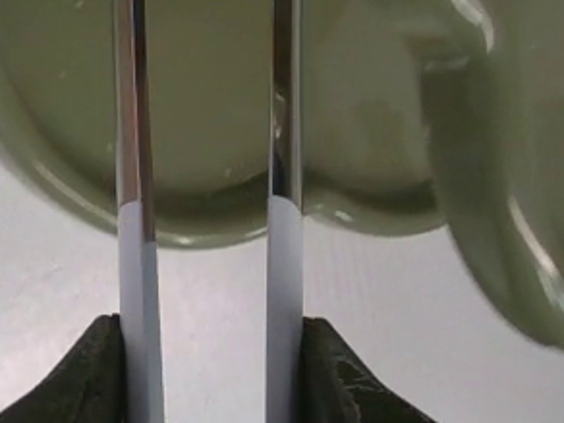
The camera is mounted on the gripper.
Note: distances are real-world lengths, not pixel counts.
The spot at <452, 201> lies at a distance from the spot at <520, 31> of about 3cm.
In the comparison between the spot at <364, 240> and the spot at <545, 82>, the closer to the camera is the spot at <545, 82>.
The estimated depth of the spot at <452, 201> from the camera is 15cm.
The distance of the spot at <545, 82> from the spot at <364, 240> is about 18cm.
